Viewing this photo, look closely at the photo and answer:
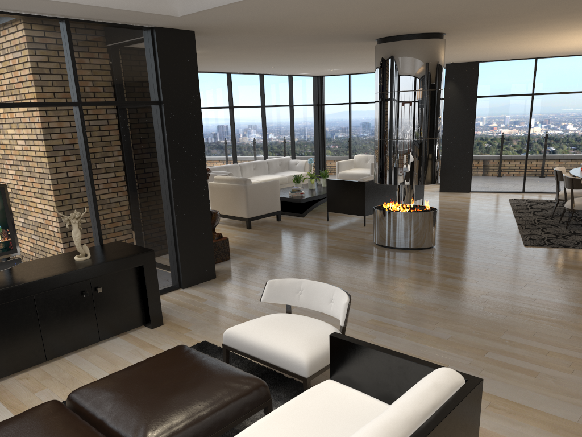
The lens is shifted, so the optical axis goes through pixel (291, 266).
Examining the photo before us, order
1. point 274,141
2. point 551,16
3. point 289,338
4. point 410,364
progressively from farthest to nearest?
point 274,141
point 551,16
point 289,338
point 410,364

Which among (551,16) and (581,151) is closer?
(551,16)

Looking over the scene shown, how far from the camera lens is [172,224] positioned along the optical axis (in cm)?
552

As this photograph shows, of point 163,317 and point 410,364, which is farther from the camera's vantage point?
point 163,317

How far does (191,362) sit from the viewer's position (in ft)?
9.85

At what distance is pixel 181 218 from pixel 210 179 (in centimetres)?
497

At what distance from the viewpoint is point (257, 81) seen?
37.4 ft

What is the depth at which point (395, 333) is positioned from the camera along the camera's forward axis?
4.38 meters

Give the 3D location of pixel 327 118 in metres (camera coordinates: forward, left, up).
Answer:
(13.16, -0.95, 3.88)

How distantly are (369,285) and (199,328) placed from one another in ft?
6.57

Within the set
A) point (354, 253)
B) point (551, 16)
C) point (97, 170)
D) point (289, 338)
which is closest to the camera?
point (289, 338)

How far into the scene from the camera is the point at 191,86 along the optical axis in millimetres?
5354

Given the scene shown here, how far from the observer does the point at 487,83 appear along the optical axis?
10591 millimetres

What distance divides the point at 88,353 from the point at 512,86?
9919 millimetres

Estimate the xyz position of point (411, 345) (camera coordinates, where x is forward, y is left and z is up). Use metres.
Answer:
(4.16, -1.00, -0.65)

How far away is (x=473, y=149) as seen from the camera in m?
11.0

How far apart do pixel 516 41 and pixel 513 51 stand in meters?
1.55

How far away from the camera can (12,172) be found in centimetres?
429

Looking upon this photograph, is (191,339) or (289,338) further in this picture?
(191,339)

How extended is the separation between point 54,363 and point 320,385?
8.40 ft

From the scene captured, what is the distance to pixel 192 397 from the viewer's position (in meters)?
2.63

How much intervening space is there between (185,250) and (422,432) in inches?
167

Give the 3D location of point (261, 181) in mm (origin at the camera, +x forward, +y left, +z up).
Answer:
(10703, 624, 1820)
